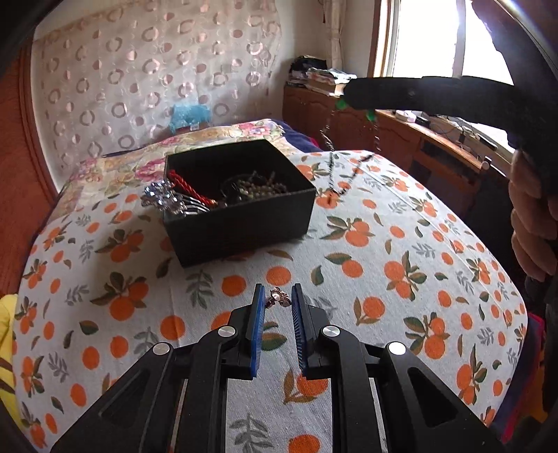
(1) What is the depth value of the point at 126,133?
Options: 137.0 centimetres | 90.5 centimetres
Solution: 137.0 centimetres
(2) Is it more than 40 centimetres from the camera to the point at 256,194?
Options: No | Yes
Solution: No
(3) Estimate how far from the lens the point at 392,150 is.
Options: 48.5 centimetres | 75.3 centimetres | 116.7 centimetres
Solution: 116.7 centimetres
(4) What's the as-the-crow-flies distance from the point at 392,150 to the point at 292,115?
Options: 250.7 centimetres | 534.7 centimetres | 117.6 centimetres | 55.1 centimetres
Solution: 117.6 centimetres
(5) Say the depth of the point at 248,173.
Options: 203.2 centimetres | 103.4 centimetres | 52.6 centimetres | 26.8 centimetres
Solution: 26.8 centimetres
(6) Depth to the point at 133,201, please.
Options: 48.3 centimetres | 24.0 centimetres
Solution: 24.0 centimetres
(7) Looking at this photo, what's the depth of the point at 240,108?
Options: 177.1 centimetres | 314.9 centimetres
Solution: 177.1 centimetres
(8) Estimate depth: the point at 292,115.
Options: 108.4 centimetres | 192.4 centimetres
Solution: 192.4 centimetres
